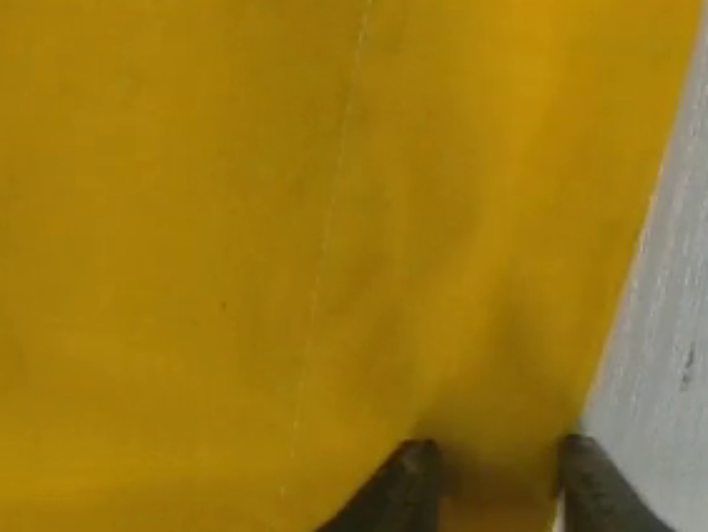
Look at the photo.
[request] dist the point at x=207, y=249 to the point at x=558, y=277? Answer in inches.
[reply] 1.9 inches
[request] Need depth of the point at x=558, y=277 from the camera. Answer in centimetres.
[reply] 13.0 centimetres
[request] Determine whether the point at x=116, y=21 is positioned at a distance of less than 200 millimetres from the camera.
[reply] yes
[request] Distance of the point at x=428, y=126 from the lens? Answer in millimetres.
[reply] 127 millimetres
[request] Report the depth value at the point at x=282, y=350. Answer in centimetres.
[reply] 13.9 centimetres
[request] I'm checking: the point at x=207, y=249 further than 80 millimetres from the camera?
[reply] yes
